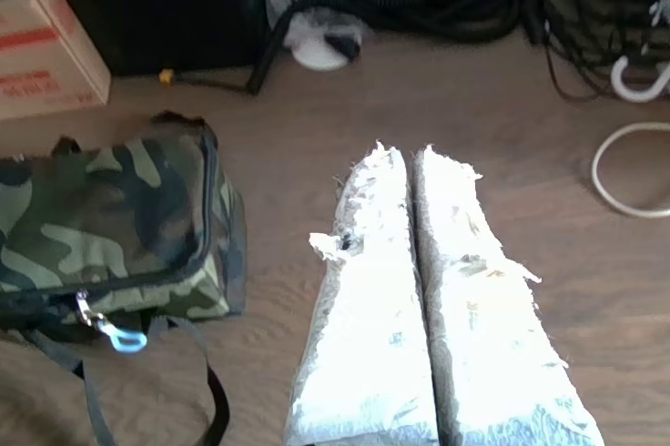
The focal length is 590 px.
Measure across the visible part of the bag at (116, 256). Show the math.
True size ~ 30.7 cm
Edge pixels: (9, 158), (191, 325)
Size in the image = sqrt((191 - 9)**2 + (325 - 158)**2) = 247 px
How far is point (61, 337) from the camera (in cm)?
74.1
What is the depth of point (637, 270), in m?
0.769
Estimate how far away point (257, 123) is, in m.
0.964
